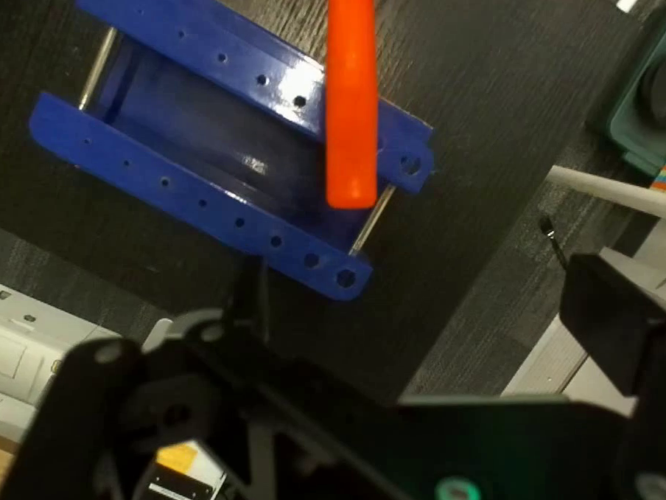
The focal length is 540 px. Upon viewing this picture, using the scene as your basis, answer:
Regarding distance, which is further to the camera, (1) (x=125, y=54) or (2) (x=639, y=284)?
(2) (x=639, y=284)

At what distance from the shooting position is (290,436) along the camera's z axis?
9.3cm

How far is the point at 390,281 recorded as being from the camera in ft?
1.272

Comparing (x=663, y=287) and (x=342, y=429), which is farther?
(x=663, y=287)

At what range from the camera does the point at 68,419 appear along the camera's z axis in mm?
85

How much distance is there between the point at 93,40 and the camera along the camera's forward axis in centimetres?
34.4

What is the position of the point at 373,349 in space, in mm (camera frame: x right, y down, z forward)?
(30, 74, 403)

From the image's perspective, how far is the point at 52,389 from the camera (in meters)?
0.092

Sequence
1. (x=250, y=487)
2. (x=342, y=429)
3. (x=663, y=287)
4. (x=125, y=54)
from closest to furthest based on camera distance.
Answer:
(x=342, y=429)
(x=250, y=487)
(x=125, y=54)
(x=663, y=287)

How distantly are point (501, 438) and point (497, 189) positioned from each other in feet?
0.970

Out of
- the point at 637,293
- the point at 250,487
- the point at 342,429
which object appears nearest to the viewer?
the point at 342,429

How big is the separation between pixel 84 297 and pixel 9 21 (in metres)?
1.118

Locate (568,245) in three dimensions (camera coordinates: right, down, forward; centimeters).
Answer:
(62.7, -1.1, 144.6)

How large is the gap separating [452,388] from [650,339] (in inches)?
58.14

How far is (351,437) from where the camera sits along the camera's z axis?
7.7cm

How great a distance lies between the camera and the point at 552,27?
333 mm

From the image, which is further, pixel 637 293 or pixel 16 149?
pixel 16 149

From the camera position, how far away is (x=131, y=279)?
1.283 ft

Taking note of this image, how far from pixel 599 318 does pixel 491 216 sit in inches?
9.22

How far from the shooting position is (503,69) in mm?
339

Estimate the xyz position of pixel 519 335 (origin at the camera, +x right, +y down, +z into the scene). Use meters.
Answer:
(0.511, 0.236, 1.488)

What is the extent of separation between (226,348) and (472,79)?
0.945 ft

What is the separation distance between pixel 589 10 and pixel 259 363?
33.5 cm
